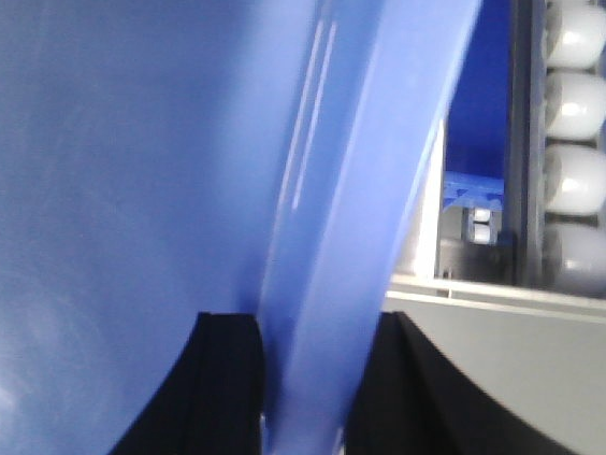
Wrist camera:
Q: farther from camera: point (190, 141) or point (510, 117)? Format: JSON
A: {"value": "point (510, 117)"}
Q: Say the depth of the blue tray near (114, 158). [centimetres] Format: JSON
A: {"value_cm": 18.1}
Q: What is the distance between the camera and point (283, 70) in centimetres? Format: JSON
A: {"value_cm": 18.2}
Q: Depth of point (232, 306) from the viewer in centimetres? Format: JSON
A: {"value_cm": 18.2}
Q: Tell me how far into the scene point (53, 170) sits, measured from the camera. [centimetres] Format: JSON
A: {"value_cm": 17.8}
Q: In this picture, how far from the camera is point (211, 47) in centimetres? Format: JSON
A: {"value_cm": 18.9}
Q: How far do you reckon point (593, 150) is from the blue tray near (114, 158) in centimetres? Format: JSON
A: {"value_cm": 20.5}
